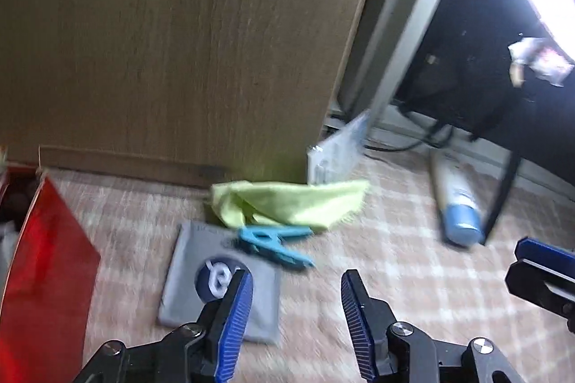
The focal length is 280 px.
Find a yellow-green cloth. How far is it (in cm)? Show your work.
Location: (240, 204)
Opposite edges: (289, 183), (289, 225)
Apparent size = 225 − 183 = 42 px
Actual size ≈ 3.3 cm
Distance = focal length × actual size / apparent size = 280 × 3.3 / 42 = 22.0 cm
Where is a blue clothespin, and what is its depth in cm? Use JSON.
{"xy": [265, 241], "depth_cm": 20.2}
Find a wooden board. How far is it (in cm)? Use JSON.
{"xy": [180, 30], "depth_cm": 13.7}
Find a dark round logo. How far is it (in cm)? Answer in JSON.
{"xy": [215, 273], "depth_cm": 18.3}
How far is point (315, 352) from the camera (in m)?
0.166
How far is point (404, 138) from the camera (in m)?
0.352
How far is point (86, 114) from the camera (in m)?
0.164
